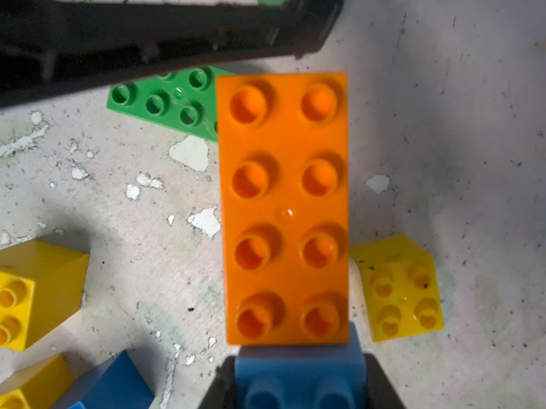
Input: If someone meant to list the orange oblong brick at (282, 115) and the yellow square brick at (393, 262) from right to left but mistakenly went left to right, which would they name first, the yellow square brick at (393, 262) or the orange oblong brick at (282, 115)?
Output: the orange oblong brick
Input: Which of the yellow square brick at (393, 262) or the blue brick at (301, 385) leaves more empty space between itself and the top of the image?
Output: the blue brick
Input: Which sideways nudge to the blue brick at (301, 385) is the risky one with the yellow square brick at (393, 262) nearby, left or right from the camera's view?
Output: right
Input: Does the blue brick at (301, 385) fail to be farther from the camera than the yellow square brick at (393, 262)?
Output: yes
